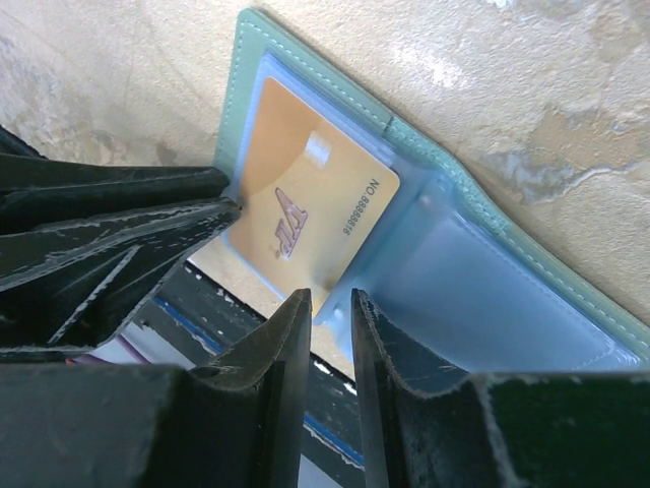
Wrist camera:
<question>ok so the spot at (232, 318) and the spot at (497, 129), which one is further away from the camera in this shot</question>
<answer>The spot at (232, 318).</answer>
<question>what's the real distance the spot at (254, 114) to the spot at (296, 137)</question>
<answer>0.020 metres.</answer>
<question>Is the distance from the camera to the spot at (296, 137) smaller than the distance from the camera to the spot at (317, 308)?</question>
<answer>Yes.</answer>
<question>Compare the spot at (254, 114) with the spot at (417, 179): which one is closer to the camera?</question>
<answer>The spot at (417, 179).</answer>
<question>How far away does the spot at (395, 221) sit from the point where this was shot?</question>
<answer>0.125 metres.</answer>
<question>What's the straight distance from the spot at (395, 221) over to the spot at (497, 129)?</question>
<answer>0.039 metres.</answer>
